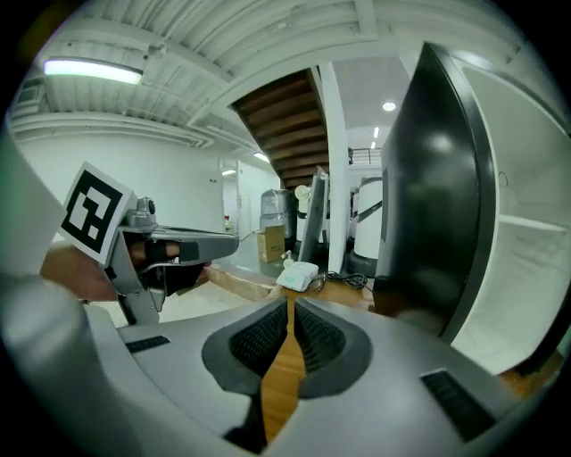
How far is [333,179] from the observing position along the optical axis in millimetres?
1130

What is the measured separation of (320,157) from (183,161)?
296.6 centimetres

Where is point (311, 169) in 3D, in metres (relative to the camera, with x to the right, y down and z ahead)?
(0.568, -1.362, 2.827)

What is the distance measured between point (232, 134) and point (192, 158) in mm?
1088

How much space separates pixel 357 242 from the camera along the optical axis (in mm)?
1463

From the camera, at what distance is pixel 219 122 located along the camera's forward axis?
2.089 meters

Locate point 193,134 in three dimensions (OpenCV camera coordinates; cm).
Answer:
(-185.4, -192.1, 205.3)

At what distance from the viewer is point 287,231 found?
241.8 cm

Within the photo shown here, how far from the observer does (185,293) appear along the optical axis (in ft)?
5.848

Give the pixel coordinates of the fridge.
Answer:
(445, 241)

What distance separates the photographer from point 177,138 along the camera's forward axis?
205.3 cm

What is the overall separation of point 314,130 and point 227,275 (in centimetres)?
266.4

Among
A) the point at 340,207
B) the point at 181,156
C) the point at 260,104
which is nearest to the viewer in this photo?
the point at 340,207

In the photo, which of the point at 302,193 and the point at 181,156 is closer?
the point at 302,193

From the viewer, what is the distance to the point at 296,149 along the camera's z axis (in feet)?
7.948

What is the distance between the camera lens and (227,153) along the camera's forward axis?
10.793ft

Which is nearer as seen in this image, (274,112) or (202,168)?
(274,112)

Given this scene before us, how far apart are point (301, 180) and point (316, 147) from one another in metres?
1.015
